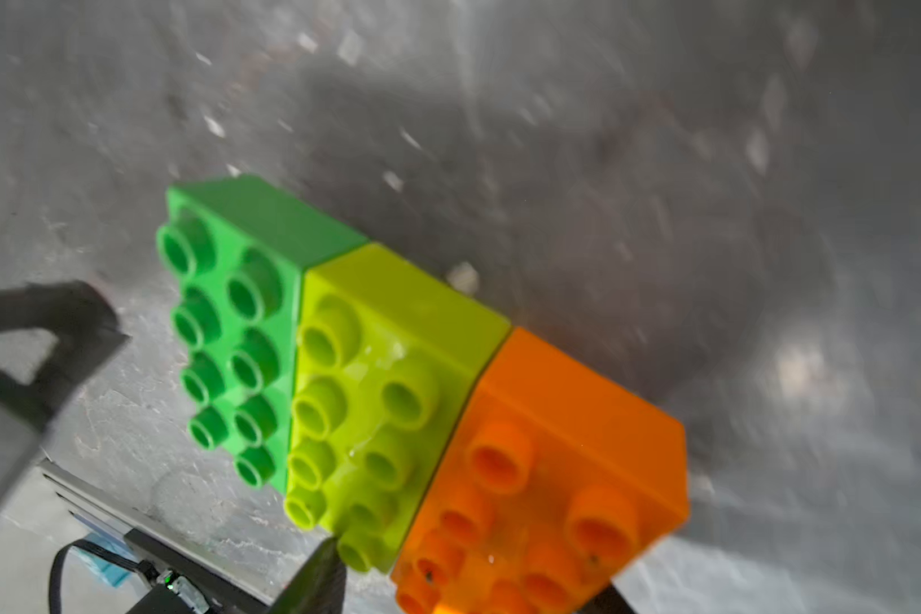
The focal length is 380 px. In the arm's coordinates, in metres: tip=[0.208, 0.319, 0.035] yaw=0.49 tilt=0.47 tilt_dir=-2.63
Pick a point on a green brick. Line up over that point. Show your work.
Green brick: at (240, 241)
Going straight down, the gripper lands at: (460, 556)
Offset right in the image ~ -0.036 m
Offset up in the image ~ 0.073 m
Image right, in the arm's axes = (cos(yaw), sin(yaw)) = (cos(0.49), sin(0.49)) = (0.882, 0.471)
Image up, in the arm's axes = (-sin(yaw), cos(yaw)) = (-0.471, 0.882)
Move = offset right * image right + offset up * image up = -0.036 * (0.882, 0.471) + 0.073 * (-0.471, 0.882) = (-0.066, 0.047) m
Goal = tip + move = (0.208, 0.319) + (-0.066, 0.047) = (0.142, 0.366) m
Length of the move = sqrt((-0.066)**2 + 0.047**2) = 0.081 m
Lined up before moving (within 0.02 m)? 0.081 >= 0.02, so no
